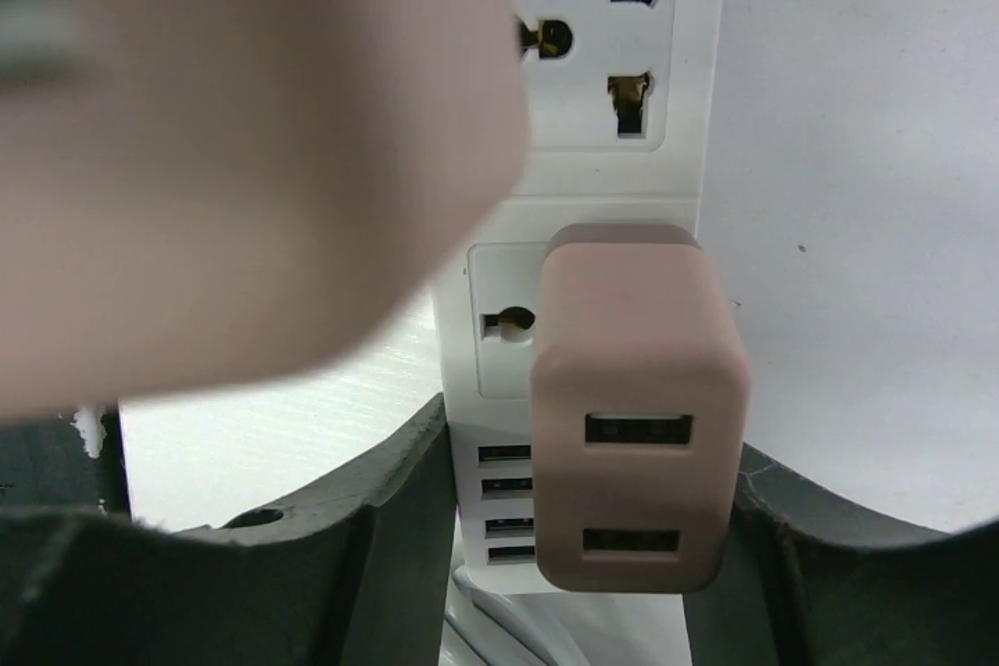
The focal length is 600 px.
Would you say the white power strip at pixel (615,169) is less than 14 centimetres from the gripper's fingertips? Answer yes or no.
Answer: yes
